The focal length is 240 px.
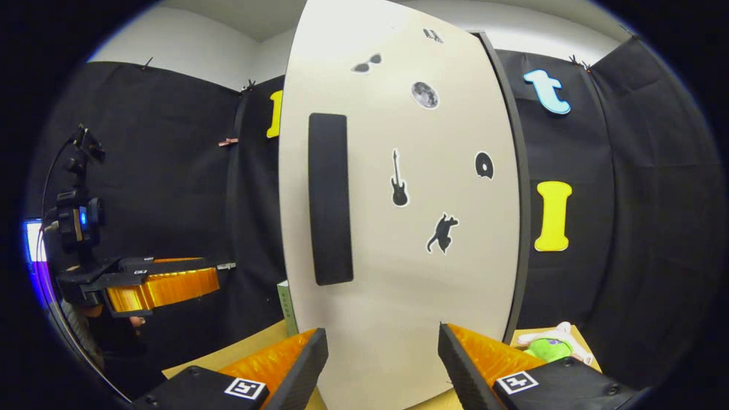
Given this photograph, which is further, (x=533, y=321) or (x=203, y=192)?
(x=203, y=192)

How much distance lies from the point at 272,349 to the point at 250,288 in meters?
1.154

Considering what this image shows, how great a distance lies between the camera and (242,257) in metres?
1.048

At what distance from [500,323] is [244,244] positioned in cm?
110.3

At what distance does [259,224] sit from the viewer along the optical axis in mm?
1031

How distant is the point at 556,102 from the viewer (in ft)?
2.122

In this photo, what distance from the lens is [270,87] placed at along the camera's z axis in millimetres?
1030

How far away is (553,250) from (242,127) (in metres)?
1.557

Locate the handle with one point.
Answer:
(330, 199)

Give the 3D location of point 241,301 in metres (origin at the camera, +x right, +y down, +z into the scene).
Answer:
(-0.656, 0.559, 1.031)

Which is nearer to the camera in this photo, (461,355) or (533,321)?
(461,355)

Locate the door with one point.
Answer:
(412, 246)

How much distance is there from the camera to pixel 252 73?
1163 millimetres

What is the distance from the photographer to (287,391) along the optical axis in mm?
65

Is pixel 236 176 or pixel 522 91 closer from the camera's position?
pixel 522 91

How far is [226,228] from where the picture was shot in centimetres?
104.5

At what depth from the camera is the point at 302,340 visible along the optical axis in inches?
4.65

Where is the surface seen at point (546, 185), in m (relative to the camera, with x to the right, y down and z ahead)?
(0.665, -0.099, 0.689)

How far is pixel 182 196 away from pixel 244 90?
2.457 ft
